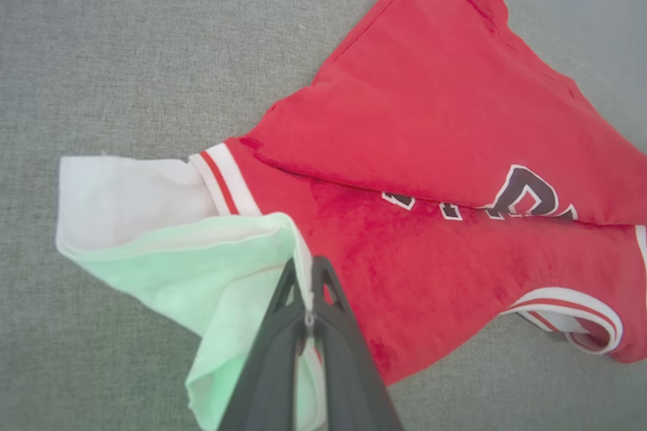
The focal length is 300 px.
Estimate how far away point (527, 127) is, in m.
0.222
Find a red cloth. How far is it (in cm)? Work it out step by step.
Location: (437, 119)
Opposite edges: (325, 62), (603, 352)
Size in pixels = √((603 - 325)² + (352 - 62)²) = 402 px
True size ≈ 24.1 cm
Distance = focal length · true size / size in pixels = 300 · 24.1 / 402 = 18.0 cm
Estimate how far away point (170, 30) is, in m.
0.166
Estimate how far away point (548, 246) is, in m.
0.176
